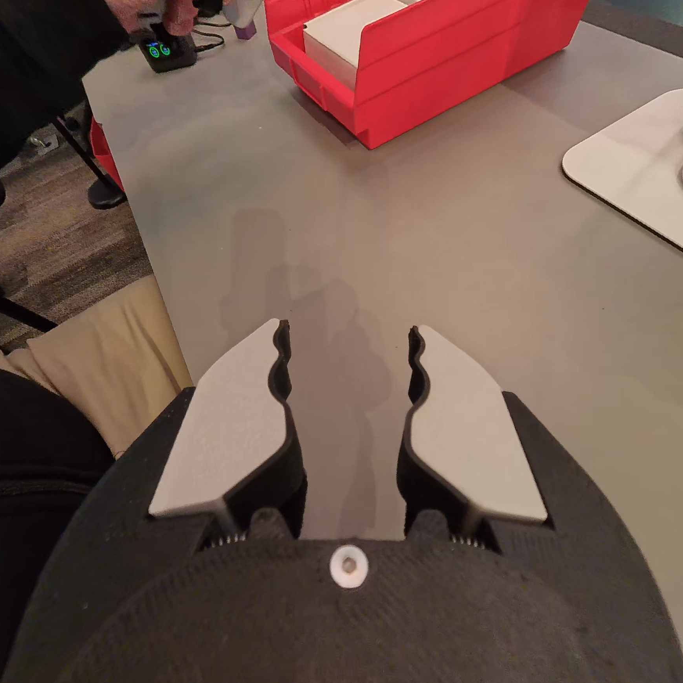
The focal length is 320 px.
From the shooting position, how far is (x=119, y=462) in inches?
2.72

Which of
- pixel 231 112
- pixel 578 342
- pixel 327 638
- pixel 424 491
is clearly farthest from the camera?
pixel 231 112

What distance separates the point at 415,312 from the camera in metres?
0.248

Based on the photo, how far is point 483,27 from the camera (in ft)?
0.958

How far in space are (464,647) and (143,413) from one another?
0.284 meters

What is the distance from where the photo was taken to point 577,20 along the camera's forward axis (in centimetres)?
34.1

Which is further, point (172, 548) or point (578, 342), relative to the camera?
point (578, 342)

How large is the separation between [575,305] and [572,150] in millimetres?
166

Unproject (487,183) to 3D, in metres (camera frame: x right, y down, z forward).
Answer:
(0.136, -0.147, 0.296)

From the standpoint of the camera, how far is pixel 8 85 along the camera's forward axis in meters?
0.258

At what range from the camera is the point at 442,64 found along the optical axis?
0.991 feet

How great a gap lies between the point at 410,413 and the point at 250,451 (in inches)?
1.60

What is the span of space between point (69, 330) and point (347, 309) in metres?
0.281

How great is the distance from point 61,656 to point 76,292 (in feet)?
5.603

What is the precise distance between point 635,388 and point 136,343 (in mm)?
394

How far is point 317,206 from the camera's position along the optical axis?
1.055ft

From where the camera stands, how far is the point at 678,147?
27.0 centimetres

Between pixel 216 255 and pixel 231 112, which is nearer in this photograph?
pixel 216 255

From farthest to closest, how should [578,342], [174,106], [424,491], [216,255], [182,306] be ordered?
[174,106]
[216,255]
[182,306]
[578,342]
[424,491]

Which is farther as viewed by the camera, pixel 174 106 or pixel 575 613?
pixel 174 106

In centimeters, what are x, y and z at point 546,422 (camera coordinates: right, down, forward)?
(13.1, 5.1, 19.7)

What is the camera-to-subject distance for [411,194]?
306 mm

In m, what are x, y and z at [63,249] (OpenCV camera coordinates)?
(-1.274, -0.423, 1.492)
